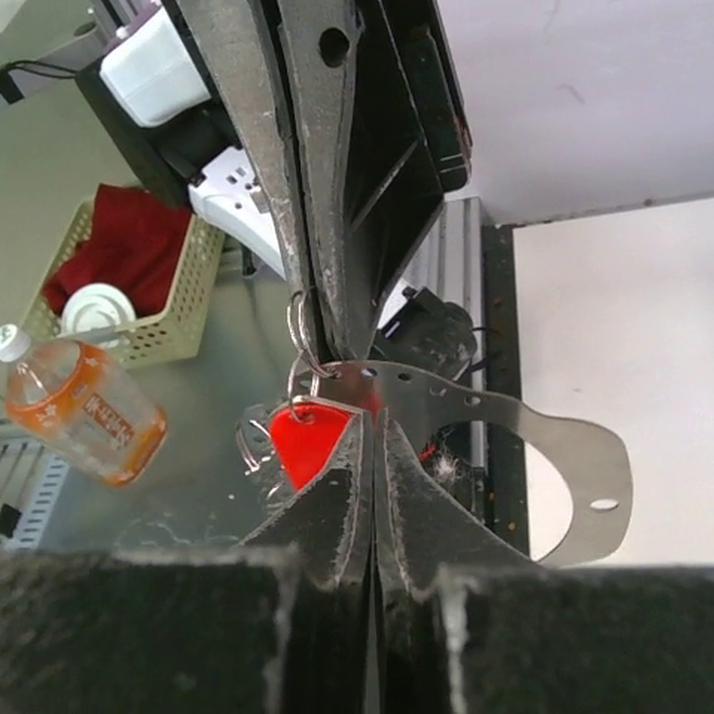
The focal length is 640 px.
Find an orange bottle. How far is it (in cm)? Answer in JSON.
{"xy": [79, 402], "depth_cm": 58.4}
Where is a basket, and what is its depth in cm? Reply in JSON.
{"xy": [162, 335], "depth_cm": 73.1}
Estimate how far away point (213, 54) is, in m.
0.17
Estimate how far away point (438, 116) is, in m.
0.20
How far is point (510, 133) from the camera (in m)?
0.72
